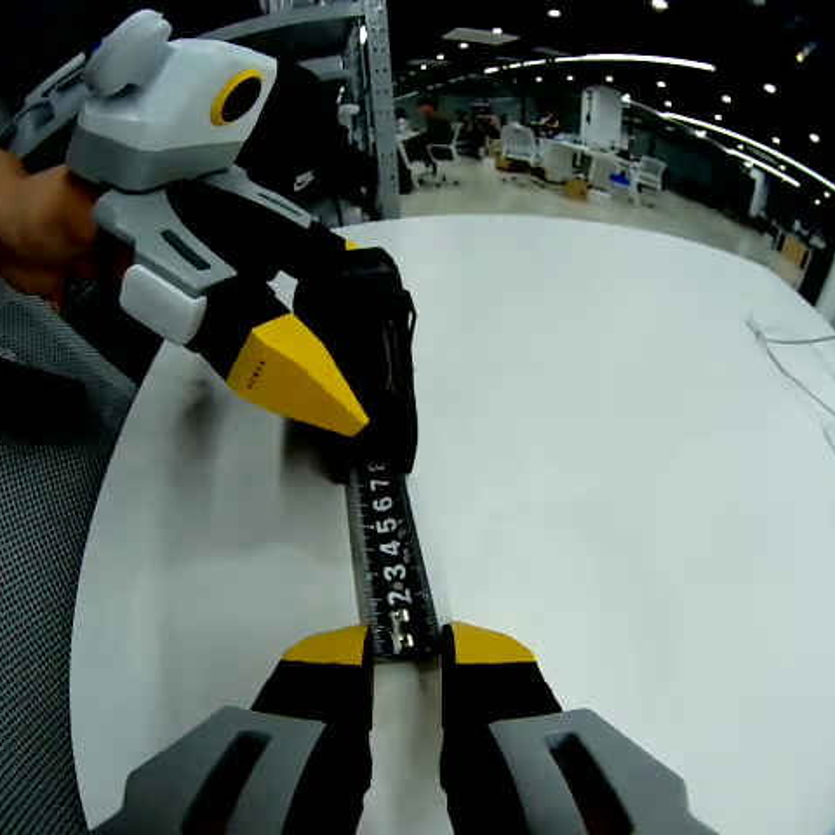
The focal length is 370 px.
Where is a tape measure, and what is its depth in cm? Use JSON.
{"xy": [402, 625], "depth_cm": 10.9}
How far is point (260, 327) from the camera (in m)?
0.10
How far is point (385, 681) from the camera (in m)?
0.11
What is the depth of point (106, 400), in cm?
21.1
